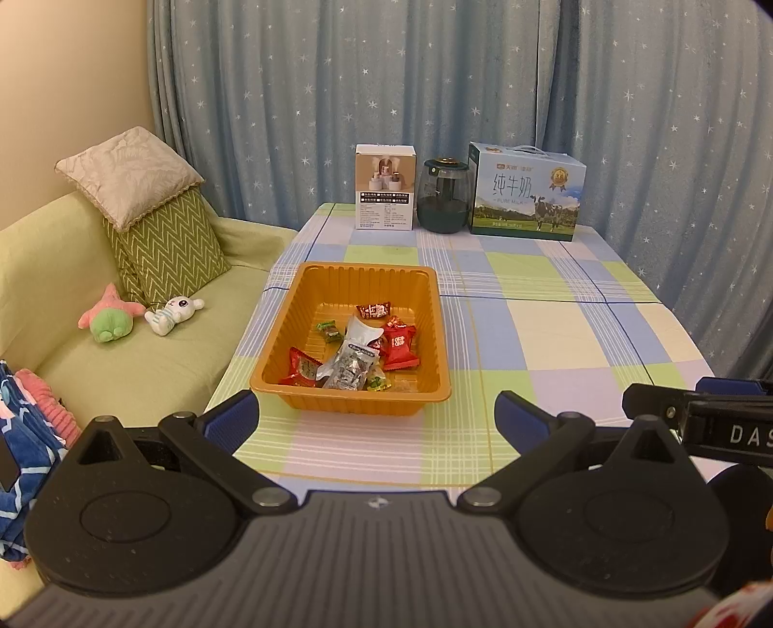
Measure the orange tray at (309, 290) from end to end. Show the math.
Real span: about 21.6 cm
Opposite edges: (269, 335), (445, 342)
Span in the image = sqrt((445 - 269)^2 + (342 - 335)^2) = 176 px
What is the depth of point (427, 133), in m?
1.00
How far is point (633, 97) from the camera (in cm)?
69.3
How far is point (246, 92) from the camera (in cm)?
112.6
